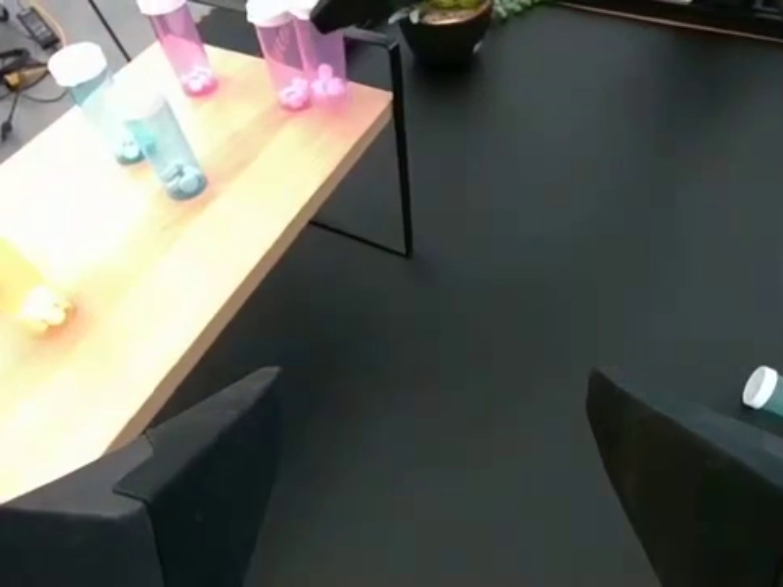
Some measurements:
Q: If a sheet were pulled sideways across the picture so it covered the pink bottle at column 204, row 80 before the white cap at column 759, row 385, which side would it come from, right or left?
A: left
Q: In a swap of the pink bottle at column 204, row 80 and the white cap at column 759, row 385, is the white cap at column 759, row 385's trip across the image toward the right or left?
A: left
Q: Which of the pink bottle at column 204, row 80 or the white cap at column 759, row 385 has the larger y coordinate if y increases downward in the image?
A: the white cap
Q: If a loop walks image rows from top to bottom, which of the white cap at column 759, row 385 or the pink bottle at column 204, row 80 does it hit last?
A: the white cap
